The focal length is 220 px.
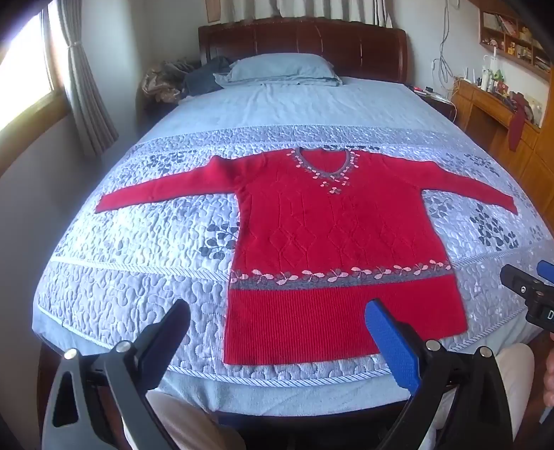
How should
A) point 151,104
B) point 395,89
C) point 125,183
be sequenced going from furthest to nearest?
point 151,104, point 395,89, point 125,183

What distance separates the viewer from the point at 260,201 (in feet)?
1.543

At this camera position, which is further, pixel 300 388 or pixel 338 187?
pixel 338 187

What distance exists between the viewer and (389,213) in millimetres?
431

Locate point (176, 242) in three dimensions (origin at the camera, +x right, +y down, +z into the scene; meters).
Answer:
(-0.196, 0.031, 0.395)

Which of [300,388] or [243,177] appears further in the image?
[243,177]

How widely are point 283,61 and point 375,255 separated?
4.799ft

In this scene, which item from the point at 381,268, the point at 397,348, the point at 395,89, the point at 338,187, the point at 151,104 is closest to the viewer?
the point at 397,348

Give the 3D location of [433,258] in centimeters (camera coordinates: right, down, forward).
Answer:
(29.8, 5.9, 33.2)

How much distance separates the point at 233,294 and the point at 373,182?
434mm

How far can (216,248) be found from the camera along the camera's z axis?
38.3 cm

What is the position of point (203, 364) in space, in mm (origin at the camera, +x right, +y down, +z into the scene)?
(-103, 191, 245)

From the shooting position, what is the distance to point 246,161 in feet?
1.969

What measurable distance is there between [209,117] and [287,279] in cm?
90.3

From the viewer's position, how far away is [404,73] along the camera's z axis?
1379 millimetres

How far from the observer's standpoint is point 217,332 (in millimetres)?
274

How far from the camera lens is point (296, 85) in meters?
1.213

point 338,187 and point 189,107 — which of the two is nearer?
point 338,187

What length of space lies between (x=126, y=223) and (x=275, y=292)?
1.306 ft

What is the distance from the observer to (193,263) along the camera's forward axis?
1.173 ft

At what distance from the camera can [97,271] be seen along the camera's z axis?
33.6 centimetres

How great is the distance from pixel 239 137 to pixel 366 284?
64.7 cm

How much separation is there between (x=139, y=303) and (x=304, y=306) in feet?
0.884
